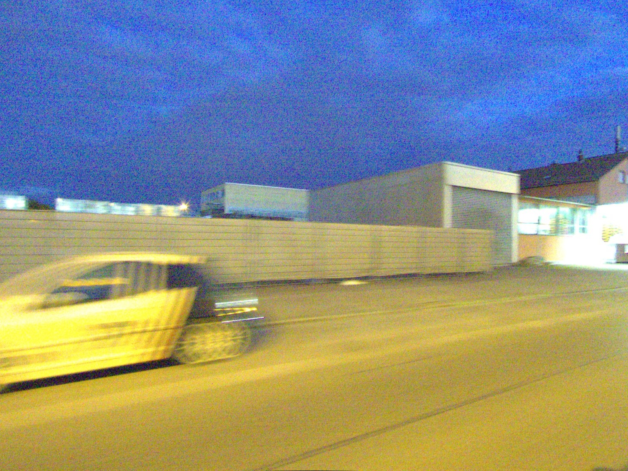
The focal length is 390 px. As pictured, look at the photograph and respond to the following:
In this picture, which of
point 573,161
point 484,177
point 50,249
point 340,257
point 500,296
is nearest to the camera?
point 50,249

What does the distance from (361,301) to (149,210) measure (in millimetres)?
46375

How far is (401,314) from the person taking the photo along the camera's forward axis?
8847 millimetres

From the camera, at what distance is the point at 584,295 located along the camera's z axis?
12.6 meters

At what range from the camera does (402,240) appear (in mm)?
15456

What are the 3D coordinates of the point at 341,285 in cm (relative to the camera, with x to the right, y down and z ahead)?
(96, 167, 1340)

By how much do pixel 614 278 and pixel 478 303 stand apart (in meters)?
12.3

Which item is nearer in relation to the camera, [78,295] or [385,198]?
[78,295]

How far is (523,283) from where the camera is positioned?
15.0 m

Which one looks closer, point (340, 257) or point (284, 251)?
point (284, 251)

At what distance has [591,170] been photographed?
134 feet

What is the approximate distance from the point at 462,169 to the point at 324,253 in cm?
1223

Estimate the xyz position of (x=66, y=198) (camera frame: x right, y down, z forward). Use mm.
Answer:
(-29120, -4140, 45666)

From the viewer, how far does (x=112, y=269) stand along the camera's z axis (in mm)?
4604

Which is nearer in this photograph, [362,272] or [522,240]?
[362,272]

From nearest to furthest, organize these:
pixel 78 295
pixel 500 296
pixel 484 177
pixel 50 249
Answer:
pixel 78 295
pixel 50 249
pixel 500 296
pixel 484 177

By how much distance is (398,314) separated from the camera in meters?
8.86

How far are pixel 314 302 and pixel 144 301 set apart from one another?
18.3 ft

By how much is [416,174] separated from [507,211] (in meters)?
6.51

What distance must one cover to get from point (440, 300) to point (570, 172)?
139ft

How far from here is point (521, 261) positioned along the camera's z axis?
24.7 m

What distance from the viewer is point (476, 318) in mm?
8113

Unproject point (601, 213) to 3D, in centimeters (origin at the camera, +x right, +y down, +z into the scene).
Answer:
(2114, -153, 2841)
